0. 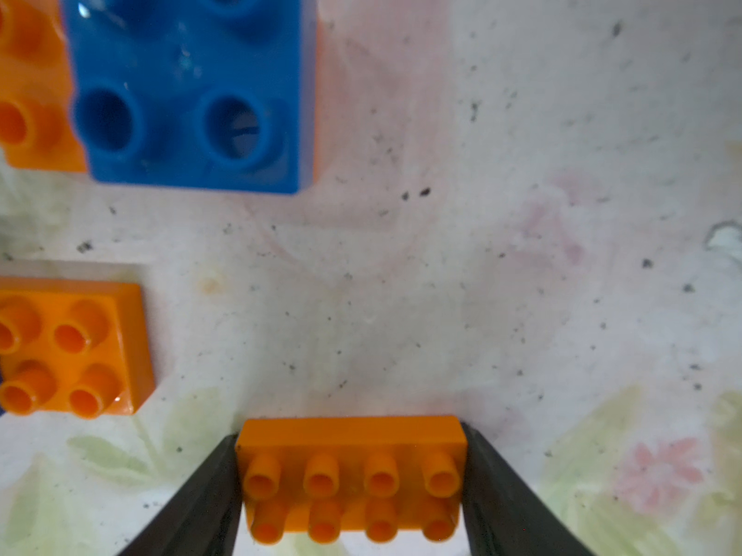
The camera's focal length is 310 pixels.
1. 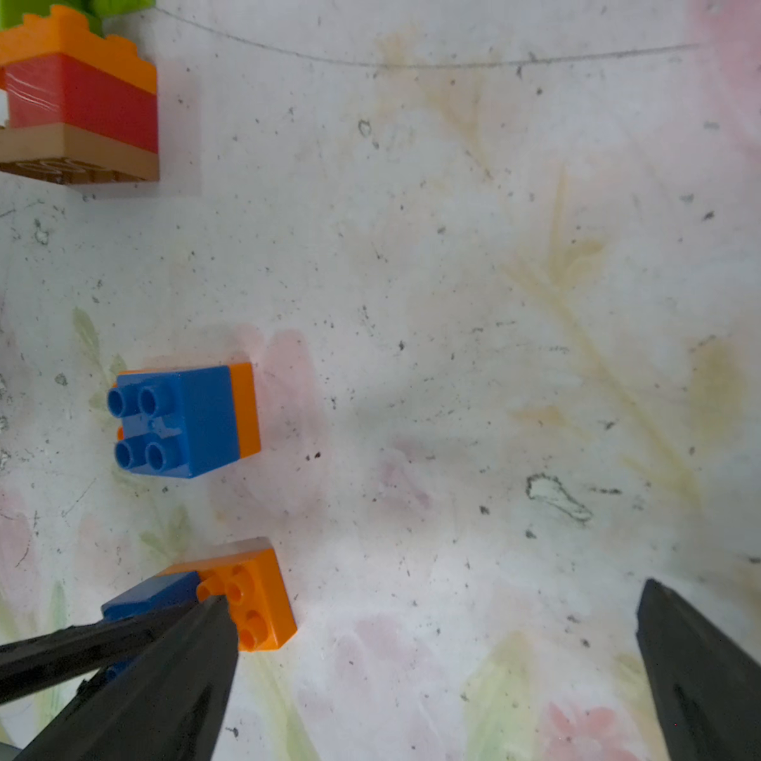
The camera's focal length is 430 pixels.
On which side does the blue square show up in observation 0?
left

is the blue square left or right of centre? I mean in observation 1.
left

